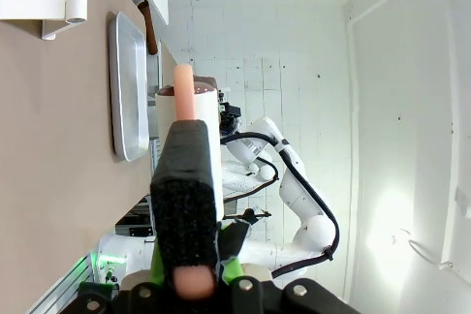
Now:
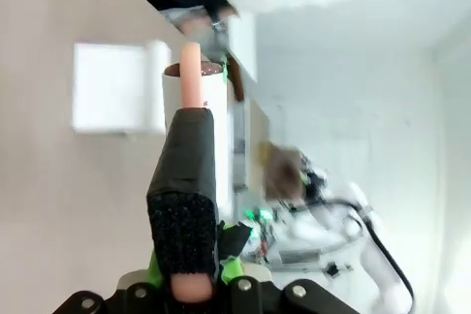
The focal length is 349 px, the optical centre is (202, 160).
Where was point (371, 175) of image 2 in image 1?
[286, 127]
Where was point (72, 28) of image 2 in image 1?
out of view
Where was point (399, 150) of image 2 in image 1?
[313, 103]
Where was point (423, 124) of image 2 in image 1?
[337, 78]
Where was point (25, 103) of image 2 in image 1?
out of view
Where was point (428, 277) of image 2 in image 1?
[347, 225]
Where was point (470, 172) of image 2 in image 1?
[385, 122]
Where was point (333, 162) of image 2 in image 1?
[248, 114]
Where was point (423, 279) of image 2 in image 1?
[343, 227]
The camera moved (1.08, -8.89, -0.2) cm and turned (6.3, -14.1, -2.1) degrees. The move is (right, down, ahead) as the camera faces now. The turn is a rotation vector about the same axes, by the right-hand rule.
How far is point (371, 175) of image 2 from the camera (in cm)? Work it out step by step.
Match in image 1: (286, 127)
Lens distortion: too large to triangulate
Depth by eye ≈ 382.4 cm
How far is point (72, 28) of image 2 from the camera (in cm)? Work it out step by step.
Match in image 1: out of view, so can't triangulate
Depth by eye ≈ 37.5 cm
